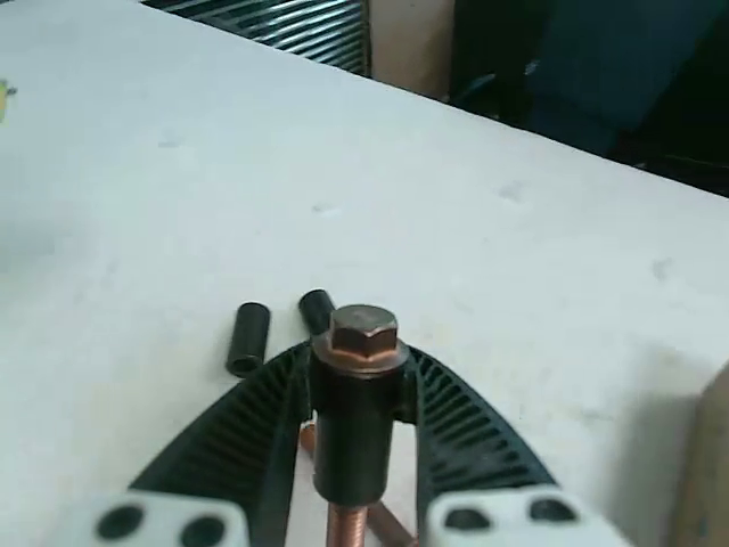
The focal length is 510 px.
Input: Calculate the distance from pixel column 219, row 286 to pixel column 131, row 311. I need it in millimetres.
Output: 47 mm
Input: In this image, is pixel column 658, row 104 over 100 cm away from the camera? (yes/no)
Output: No
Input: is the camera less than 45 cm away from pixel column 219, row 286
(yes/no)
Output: Yes
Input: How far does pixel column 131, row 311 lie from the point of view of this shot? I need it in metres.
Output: 0.276 m
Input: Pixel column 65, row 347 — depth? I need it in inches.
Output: 10.1 in
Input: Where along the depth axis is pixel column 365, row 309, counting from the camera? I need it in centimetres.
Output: 12.7 cm
